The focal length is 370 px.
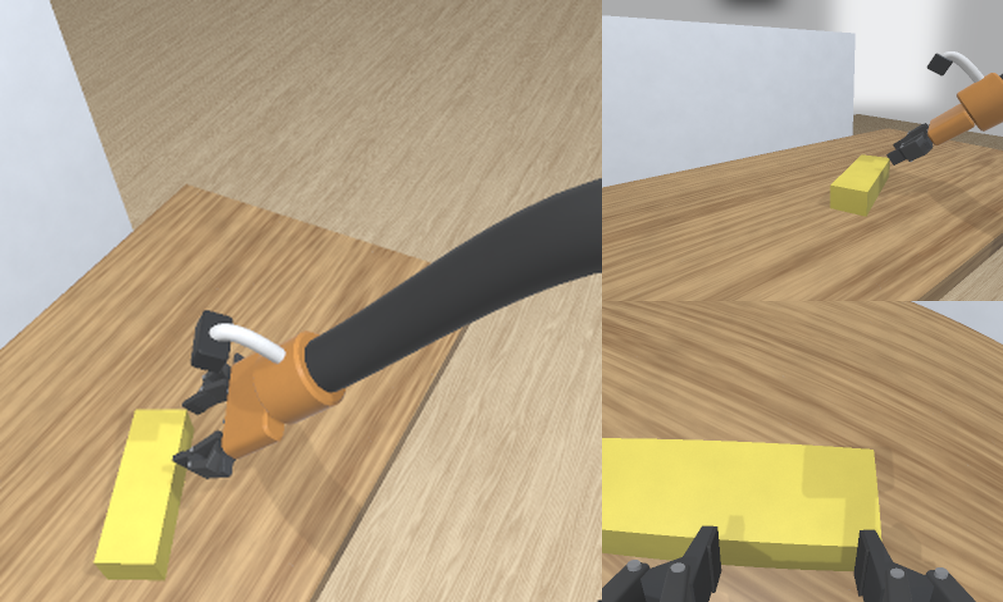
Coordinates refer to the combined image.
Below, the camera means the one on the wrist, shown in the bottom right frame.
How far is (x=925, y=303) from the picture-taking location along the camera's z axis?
558mm

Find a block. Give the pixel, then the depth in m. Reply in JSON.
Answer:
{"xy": [729, 492], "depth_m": 0.178}

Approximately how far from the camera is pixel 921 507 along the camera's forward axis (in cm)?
22.6

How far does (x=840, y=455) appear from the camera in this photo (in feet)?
0.64

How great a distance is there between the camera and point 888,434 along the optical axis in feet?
0.85

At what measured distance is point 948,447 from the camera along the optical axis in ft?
0.84

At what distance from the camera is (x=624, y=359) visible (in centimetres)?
29.3

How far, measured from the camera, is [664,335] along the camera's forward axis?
12.34 inches

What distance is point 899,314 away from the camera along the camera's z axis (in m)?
0.36
